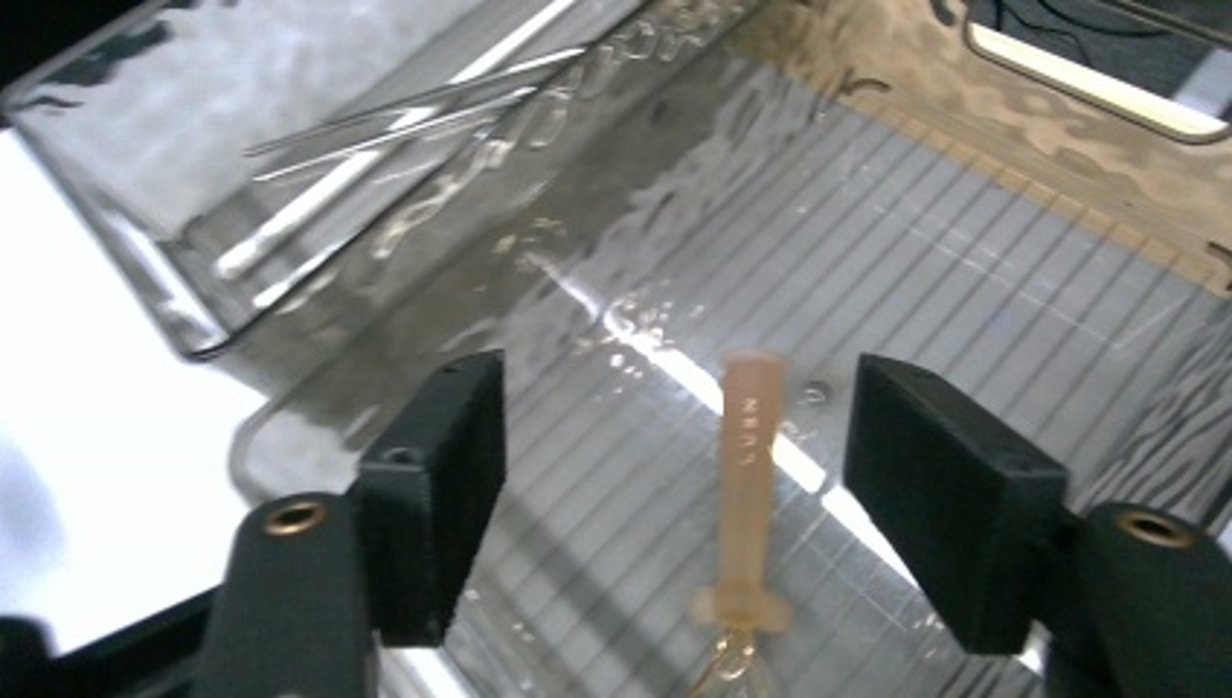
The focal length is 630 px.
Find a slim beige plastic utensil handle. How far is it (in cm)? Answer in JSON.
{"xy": [733, 603], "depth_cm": 17.6}
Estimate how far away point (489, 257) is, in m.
0.18
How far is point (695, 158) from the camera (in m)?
0.21
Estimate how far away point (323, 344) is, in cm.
16.7
